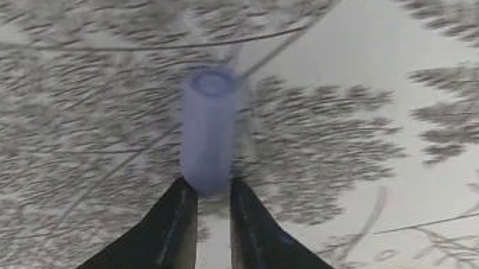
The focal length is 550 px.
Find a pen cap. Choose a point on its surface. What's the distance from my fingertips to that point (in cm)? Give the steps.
Where the fingertips would meet: at (212, 191), depth ≈ 14.9 cm
Pen cap: at (210, 127), depth ≈ 12.7 cm
Forward = object depth − fingertip depth = 12.7 − 14.9 = -2.2 cm
Right of the fingertips ≈ 0.0 cm
Down from the fingertips ≈ -1.7 cm
Total distance = √(forward² + right² + down²) = √((-2.2)² + 0.0² + (-1.7)²) = 2.8 cm
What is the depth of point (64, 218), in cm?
16.0
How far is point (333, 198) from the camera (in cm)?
15.2
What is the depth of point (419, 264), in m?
0.176
